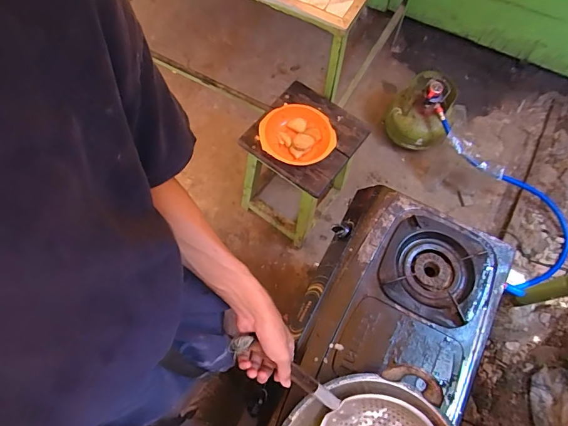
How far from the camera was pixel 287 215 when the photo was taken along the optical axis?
1.553m

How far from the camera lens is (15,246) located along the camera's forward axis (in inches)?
7.88

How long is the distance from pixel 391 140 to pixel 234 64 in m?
0.823

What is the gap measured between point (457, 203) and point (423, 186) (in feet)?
0.505

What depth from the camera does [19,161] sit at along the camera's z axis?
0.598ft

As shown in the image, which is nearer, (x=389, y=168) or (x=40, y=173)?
(x=40, y=173)

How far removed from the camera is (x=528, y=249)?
1.492 metres

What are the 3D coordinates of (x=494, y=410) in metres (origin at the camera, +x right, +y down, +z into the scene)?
(0.695, 0.650, 1.267)

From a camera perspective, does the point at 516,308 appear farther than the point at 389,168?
No

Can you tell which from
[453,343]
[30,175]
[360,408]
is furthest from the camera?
[453,343]

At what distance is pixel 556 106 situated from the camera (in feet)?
5.722

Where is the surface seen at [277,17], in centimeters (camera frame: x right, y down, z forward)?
(-3.2, -100.0, 196.9)

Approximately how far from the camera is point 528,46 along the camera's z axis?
169.2 cm

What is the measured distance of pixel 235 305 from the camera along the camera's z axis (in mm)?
514

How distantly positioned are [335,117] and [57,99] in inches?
41.37

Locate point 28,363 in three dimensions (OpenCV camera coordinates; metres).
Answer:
(-0.176, 0.104, 0.265)

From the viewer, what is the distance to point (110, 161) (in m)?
0.253

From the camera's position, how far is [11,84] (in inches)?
6.55

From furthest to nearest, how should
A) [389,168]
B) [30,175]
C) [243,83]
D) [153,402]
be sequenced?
[243,83]
[389,168]
[153,402]
[30,175]

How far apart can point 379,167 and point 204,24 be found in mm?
1075

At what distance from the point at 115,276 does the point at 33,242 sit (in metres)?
0.094

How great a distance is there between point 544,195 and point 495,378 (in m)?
0.759

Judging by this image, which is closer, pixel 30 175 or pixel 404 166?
pixel 30 175
